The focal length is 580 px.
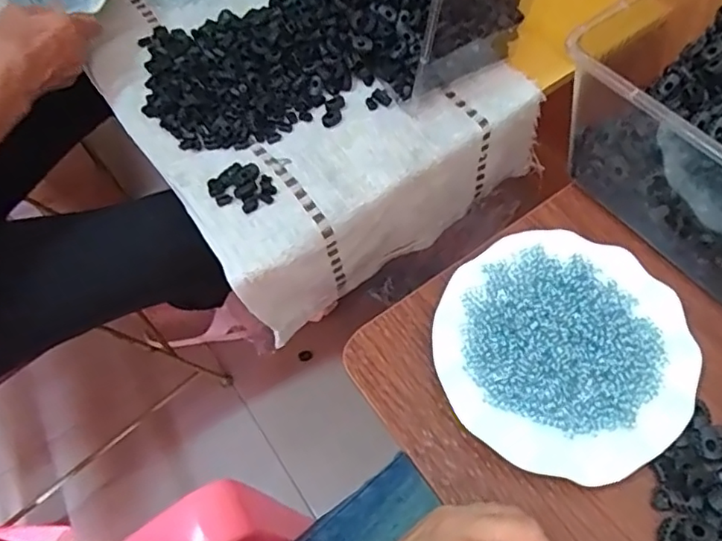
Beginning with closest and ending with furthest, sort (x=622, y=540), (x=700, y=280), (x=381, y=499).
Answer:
(x=622, y=540), (x=700, y=280), (x=381, y=499)

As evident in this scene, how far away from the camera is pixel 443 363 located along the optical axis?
1.346ft

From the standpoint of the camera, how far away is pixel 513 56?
23.95 inches

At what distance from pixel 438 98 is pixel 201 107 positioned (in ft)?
0.805

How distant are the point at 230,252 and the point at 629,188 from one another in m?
0.352

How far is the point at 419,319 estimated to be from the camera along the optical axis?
45.6cm

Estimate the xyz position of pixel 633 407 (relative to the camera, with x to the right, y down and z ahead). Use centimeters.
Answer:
(18.8, 9.5, 38.6)

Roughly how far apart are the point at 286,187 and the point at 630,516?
1.314 feet

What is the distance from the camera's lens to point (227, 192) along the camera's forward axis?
0.564 m

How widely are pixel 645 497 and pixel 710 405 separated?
0.081m

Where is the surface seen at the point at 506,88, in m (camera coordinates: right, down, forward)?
(0.157, -0.196, 0.602)

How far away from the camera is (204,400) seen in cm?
93.8

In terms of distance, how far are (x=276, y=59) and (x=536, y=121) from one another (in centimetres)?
29.5

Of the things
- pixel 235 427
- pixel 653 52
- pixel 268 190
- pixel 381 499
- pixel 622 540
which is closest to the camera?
pixel 622 540

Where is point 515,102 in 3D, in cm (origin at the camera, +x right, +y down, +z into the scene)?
(16.4, -17.8, 59.2)

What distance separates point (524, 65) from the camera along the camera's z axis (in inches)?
24.01

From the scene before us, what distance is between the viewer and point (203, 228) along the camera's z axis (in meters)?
0.566

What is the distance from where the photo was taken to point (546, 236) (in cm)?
45.3

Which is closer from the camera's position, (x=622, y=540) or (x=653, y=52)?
(x=622, y=540)

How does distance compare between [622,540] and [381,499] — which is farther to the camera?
[381,499]

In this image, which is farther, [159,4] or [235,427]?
[235,427]

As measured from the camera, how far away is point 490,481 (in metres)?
0.401

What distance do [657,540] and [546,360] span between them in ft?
0.431
